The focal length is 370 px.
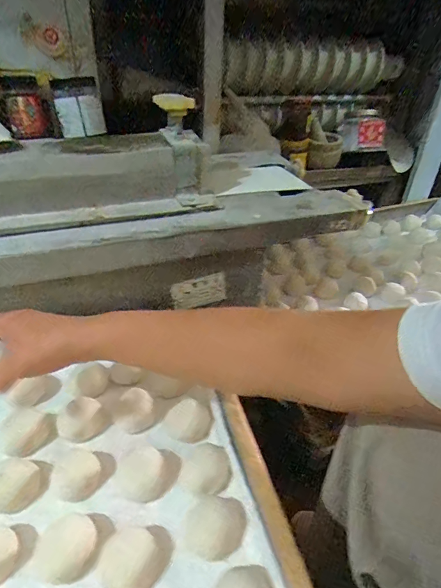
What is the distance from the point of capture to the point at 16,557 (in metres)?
0.371

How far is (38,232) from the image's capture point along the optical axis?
54.7 cm

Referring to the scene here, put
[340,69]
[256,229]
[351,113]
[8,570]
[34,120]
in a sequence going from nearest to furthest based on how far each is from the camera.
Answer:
[8,570] < [256,229] < [34,120] < [351,113] < [340,69]

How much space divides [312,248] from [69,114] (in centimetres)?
65.1

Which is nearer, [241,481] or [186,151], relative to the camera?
[241,481]

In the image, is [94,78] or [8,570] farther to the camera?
[94,78]

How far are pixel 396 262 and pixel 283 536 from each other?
2.655 ft

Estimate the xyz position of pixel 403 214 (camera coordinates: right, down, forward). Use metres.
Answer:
(0.565, -0.246, 1.155)

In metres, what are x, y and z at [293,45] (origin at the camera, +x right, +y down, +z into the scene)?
(0.200, -0.679, 1.022)

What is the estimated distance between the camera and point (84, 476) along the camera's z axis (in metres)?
0.427

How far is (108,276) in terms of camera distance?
58.3 cm

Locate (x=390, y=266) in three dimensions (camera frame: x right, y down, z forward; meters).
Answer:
(0.445, -0.073, 0.983)

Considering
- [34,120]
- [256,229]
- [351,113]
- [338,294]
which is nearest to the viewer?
[256,229]

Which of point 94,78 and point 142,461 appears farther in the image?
point 94,78

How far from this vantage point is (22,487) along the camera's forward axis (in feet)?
1.362

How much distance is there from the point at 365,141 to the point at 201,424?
0.991m

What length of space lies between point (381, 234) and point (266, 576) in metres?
1.060

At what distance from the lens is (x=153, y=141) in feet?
2.209

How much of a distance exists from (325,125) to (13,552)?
52.27 inches

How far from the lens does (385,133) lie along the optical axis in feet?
3.588

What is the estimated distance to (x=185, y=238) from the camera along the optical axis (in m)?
0.566

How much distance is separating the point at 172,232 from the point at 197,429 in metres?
0.278

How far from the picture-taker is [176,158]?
63.3 cm
